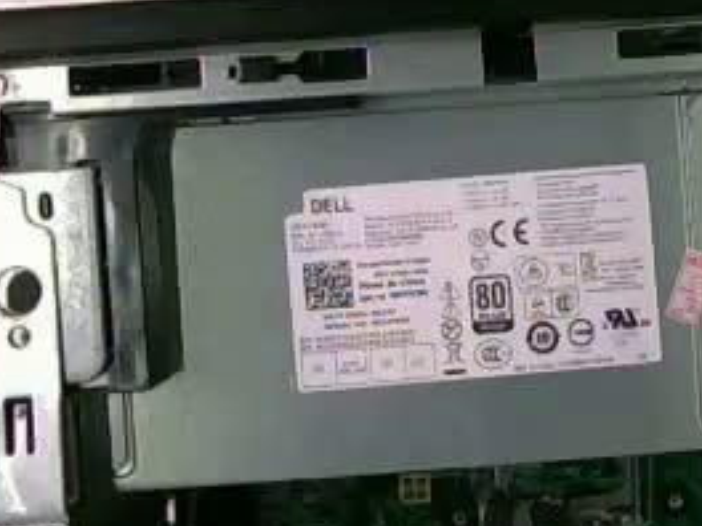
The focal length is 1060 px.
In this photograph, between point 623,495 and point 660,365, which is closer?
point 660,365

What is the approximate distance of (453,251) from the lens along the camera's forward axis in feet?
0.733

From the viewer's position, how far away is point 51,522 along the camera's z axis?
22.2cm

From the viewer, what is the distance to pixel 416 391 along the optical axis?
227 millimetres

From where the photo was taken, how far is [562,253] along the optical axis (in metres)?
0.222

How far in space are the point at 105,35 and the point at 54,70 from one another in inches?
0.50

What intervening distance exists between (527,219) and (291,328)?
55 millimetres

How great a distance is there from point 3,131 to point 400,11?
8.4 cm

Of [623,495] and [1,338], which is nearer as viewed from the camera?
[1,338]

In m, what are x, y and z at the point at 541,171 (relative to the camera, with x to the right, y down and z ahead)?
(0.040, -0.019, 0.220)

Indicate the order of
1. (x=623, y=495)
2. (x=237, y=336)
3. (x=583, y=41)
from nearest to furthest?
(x=583, y=41), (x=237, y=336), (x=623, y=495)

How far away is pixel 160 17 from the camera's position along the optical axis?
21.4cm

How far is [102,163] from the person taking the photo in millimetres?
218

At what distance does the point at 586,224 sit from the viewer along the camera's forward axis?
0.723ft

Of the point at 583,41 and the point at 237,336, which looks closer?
the point at 583,41

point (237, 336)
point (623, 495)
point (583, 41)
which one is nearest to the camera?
point (583, 41)

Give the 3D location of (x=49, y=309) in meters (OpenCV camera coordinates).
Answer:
(-0.059, 0.009, 0.219)

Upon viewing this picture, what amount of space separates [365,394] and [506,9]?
86 millimetres

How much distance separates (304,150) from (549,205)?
5.3 centimetres

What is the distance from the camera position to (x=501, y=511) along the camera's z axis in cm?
36.9

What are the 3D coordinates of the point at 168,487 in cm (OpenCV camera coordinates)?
(-3.8, 4.7, 23.4)

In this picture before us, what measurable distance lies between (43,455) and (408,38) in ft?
0.360

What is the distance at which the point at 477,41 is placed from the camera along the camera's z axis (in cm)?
21.0
